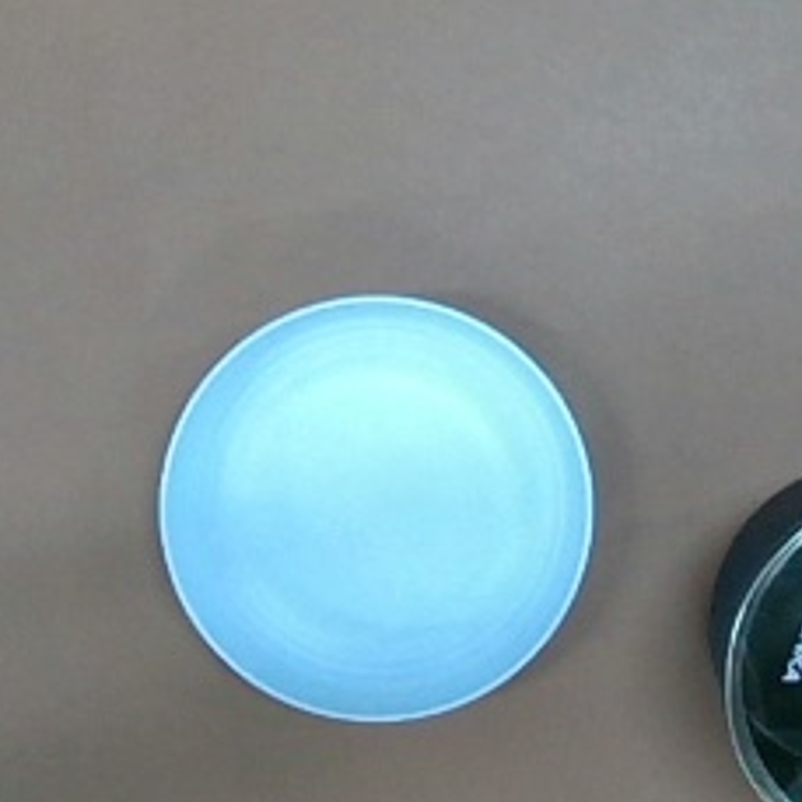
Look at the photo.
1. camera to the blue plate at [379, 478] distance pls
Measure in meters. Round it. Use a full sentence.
The blue plate at [379, 478] has a depth from the camera of 0.64 meters.
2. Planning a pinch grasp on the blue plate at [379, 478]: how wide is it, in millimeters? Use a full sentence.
The blue plate at [379, 478] measures 198 millimeters across.
